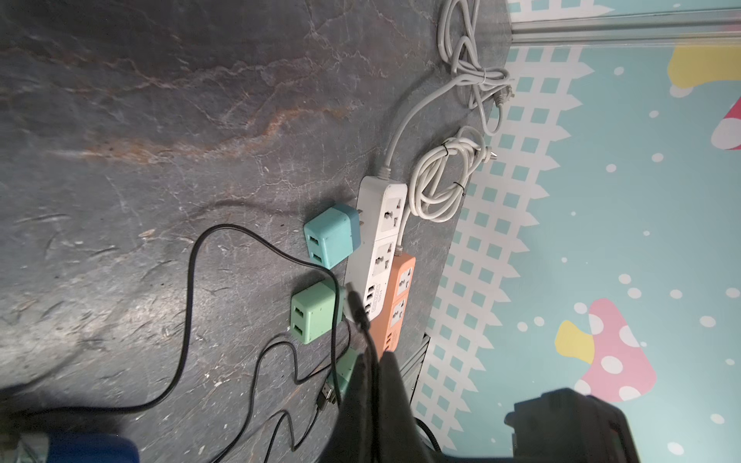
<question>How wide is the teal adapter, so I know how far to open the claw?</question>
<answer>~2.1 inches</answer>
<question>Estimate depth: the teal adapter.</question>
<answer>~8.4 inches</answer>
